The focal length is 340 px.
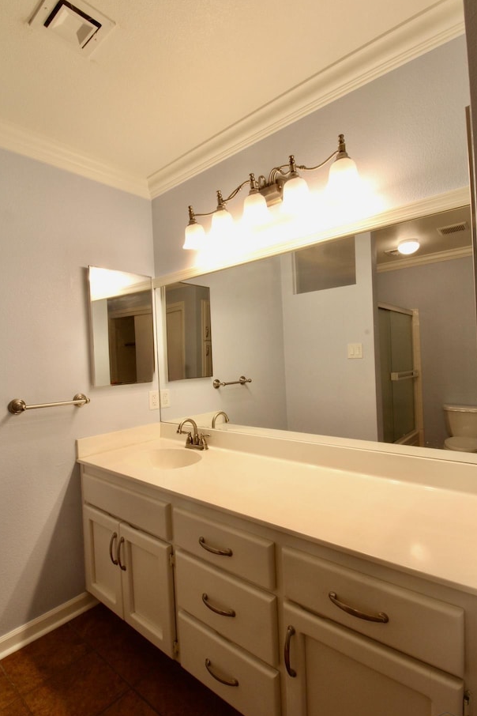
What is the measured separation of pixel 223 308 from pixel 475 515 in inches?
54.4

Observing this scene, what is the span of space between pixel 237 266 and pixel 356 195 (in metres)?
0.66

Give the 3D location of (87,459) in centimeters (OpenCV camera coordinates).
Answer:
(-77, 52, 175)

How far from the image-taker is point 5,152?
1566mm

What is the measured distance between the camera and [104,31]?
1140 millimetres

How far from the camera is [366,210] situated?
132 cm

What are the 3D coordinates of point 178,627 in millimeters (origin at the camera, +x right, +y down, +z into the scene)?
(-222, 991, 1260)

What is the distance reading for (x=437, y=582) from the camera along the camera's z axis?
707 millimetres

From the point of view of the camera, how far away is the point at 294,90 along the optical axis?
56.3 inches

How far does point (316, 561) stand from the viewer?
883mm

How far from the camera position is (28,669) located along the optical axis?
1.45 metres

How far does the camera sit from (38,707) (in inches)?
50.6

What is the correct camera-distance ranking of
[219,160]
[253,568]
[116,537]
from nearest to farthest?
[253,568], [116,537], [219,160]

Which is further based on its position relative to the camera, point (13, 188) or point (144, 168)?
point (144, 168)

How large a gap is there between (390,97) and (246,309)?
101 centimetres

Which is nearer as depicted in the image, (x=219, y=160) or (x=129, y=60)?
(x=129, y=60)

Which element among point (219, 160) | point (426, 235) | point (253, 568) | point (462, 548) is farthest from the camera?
point (219, 160)

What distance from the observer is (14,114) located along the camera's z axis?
1.49 metres

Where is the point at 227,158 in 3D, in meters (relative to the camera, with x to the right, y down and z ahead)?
(-0.06, -1.03, 1.77)

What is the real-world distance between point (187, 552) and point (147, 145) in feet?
6.19

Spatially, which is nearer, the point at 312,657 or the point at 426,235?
the point at 312,657

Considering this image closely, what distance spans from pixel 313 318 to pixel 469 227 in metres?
0.61

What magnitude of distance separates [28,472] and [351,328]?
5.26 ft
